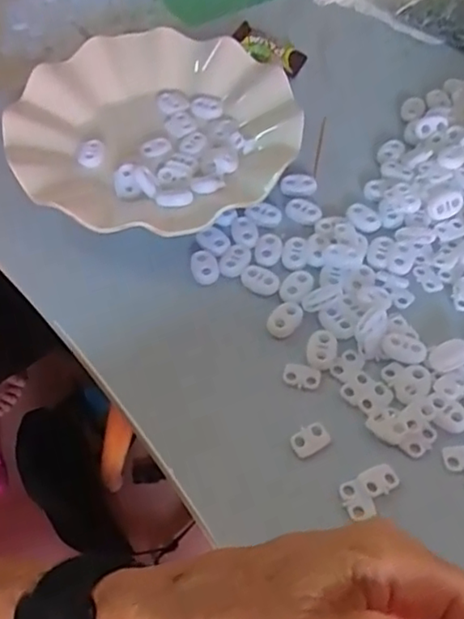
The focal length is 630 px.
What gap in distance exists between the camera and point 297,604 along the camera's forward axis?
18.1cm

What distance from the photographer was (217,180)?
14.65 inches

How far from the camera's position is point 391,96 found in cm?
43.8

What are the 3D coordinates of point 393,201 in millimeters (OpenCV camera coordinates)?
(94, -63, 373)

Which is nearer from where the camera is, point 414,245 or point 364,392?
point 364,392

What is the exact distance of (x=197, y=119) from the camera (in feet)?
1.368

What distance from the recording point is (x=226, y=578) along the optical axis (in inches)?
7.55

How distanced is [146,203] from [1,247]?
93 millimetres

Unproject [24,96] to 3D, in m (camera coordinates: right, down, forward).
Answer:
(-0.134, -0.137, 0.407)

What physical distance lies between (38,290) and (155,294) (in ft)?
0.236

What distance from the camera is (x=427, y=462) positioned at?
28.9 centimetres

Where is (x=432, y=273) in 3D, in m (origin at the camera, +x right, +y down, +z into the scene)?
(0.110, -0.020, 0.351)

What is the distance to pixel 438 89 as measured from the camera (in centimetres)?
43.7

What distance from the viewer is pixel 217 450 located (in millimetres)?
447

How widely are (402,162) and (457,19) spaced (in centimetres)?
16.0

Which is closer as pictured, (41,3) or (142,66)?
(142,66)

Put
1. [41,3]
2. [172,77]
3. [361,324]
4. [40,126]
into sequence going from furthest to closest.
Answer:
[41,3] → [172,77] → [40,126] → [361,324]

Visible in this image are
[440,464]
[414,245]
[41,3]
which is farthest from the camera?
[41,3]

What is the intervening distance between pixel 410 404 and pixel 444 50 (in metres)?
0.299

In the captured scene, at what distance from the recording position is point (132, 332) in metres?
0.362

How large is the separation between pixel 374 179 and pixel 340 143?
4.1 cm

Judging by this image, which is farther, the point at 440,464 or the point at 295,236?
the point at 295,236

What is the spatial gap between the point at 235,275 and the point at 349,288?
62 millimetres
